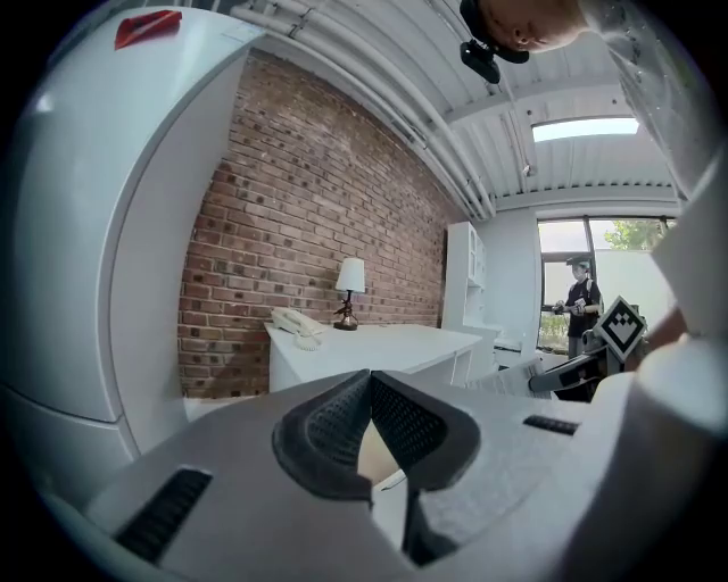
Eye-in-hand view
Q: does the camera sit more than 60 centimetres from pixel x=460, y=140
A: yes
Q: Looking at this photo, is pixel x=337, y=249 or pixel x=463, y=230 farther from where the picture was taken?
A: pixel x=463, y=230
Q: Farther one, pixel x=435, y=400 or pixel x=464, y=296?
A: pixel x=464, y=296
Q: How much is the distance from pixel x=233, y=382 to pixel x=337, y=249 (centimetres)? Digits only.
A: 88.2
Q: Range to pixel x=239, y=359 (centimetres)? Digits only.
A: 65.2
